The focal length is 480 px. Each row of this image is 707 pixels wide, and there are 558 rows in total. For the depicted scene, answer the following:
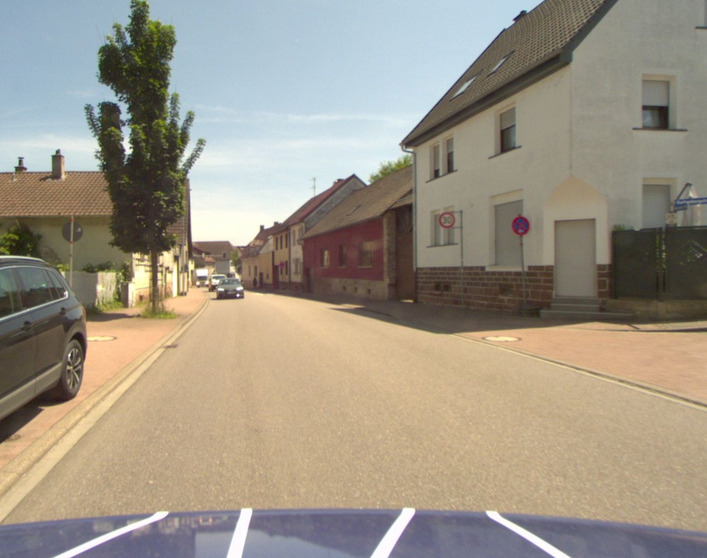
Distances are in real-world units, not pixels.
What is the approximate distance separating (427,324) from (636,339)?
5.14 metres

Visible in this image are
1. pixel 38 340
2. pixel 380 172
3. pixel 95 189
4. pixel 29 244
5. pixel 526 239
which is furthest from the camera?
pixel 380 172

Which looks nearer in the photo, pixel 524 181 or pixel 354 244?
pixel 524 181

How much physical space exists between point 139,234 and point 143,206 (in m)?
0.89

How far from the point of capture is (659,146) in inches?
584

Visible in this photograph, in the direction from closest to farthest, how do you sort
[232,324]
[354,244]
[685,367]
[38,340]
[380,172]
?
1. [38,340]
2. [685,367]
3. [232,324]
4. [354,244]
5. [380,172]

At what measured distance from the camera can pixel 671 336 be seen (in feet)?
39.6

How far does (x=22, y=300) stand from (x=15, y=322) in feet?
1.06

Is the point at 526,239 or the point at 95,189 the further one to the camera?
the point at 95,189

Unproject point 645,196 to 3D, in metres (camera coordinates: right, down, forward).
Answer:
(7.41, -2.20, 14.77)

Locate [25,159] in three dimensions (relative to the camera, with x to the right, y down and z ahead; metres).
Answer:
(-17.66, -6.46, 22.49)

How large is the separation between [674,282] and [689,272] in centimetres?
35

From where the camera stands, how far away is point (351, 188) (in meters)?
43.2

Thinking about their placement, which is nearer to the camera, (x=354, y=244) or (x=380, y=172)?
(x=354, y=244)

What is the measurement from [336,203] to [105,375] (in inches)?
1454

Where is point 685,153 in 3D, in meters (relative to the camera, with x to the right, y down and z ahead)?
(8.53, -3.38, 15.14)

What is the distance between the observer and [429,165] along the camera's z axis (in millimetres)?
21292

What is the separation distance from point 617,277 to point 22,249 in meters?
20.5

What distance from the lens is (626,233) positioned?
14.5 m

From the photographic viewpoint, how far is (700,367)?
9.13m

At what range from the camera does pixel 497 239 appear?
17.6m

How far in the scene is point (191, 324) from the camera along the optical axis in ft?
47.4

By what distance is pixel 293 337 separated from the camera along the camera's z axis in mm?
11691
